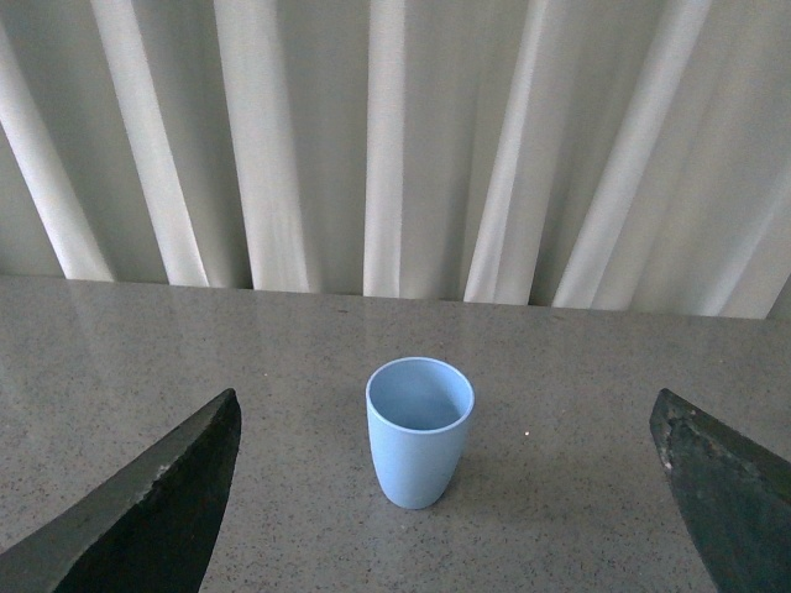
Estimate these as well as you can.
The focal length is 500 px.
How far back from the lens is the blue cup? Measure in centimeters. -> It's 32.1 centimetres away.
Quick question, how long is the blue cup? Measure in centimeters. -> 11.8 centimetres or so.
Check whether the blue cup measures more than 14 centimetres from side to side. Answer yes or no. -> No
